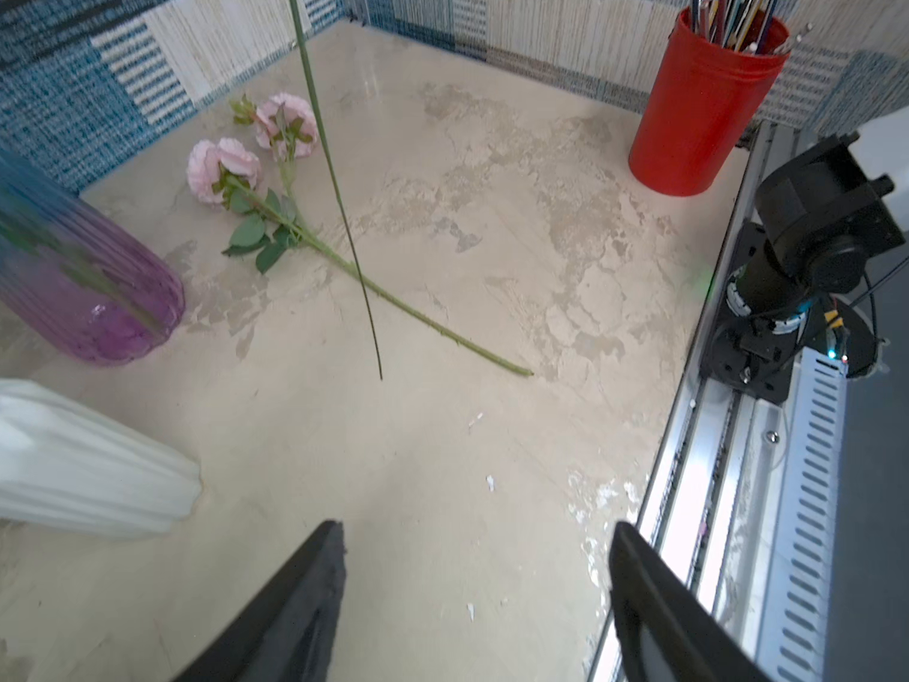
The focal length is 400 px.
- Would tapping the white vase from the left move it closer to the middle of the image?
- yes
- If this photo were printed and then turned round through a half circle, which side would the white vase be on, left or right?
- right
